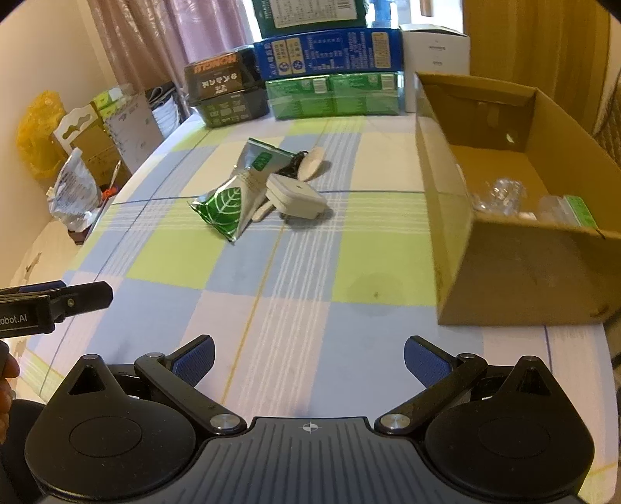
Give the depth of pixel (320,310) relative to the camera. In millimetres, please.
275 mm.

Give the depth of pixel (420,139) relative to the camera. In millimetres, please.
361 mm.

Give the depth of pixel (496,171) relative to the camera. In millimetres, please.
359 mm.

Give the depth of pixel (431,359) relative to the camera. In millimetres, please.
104 mm.

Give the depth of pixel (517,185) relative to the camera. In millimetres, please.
252 mm.

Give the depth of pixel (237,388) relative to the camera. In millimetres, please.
237 mm.

